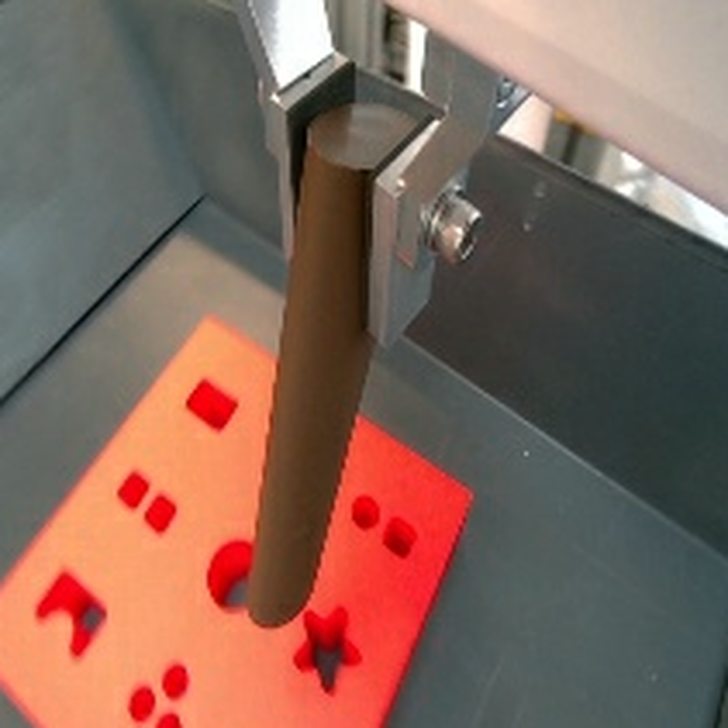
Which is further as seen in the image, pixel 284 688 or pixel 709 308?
pixel 709 308

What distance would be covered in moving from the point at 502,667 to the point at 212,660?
18.9 centimetres

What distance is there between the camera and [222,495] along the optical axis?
0.352m

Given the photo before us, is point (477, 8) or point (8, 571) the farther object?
point (8, 571)

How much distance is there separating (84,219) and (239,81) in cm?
17.2

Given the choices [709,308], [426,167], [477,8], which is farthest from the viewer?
[709,308]

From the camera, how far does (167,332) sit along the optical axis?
0.479 metres

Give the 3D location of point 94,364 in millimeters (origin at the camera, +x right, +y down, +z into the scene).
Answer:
(-238, 0, 458)

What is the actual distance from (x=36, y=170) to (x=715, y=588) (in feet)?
1.940

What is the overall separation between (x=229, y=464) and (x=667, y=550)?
0.319 meters

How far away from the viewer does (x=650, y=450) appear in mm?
402

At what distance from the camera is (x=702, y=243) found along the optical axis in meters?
0.339

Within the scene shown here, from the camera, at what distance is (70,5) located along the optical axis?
18.55 inches

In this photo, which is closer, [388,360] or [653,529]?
[653,529]

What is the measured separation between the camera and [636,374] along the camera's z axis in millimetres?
389

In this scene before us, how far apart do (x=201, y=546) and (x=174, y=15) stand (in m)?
0.357

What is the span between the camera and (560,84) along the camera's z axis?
0.073 meters

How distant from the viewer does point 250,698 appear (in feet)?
0.967

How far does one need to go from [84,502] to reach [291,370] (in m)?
0.261

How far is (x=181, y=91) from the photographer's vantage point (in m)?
0.512

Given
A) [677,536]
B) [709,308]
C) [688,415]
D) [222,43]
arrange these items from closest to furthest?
[709,308] → [688,415] → [677,536] → [222,43]

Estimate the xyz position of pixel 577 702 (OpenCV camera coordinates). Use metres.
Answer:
(0.137, 0.163, 0.350)

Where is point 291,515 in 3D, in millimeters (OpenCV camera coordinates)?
(-25, 40, 185)
